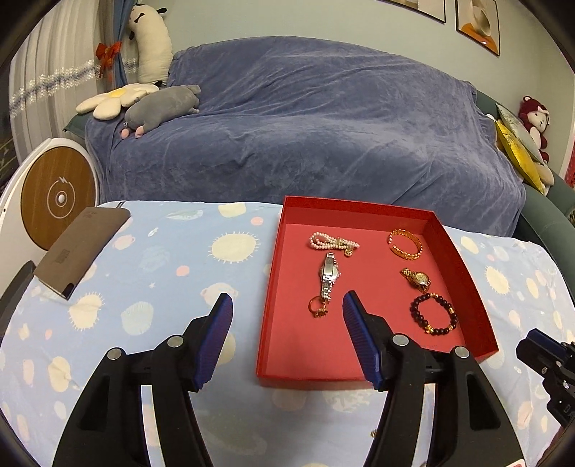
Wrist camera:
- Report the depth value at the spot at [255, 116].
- 91.3 cm
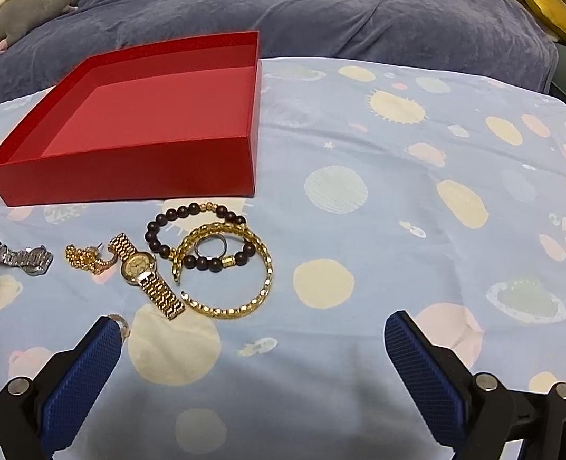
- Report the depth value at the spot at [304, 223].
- 21.2 cm
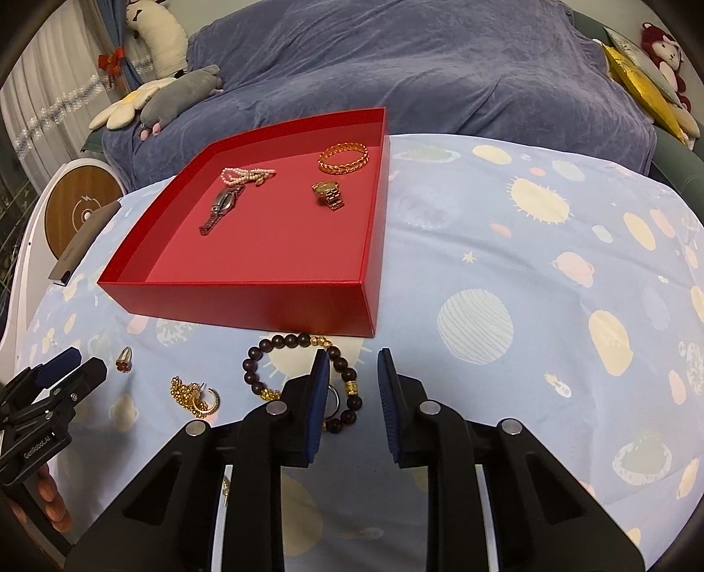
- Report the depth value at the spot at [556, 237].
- 17.1 cm
